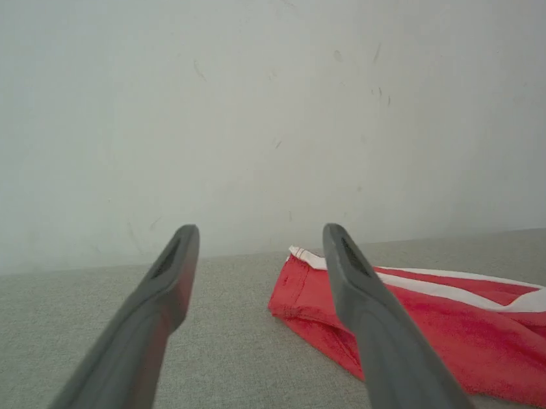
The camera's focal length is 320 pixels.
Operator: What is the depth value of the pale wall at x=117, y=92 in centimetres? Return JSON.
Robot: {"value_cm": 41.6}
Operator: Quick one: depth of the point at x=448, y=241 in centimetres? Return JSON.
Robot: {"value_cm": 46.3}
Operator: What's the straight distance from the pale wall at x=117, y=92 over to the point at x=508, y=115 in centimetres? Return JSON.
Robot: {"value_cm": 66.6}
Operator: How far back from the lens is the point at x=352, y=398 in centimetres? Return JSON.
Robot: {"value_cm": 23.2}
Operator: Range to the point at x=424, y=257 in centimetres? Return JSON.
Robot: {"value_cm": 41.9}
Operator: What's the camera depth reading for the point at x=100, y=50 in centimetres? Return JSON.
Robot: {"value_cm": 39.0}
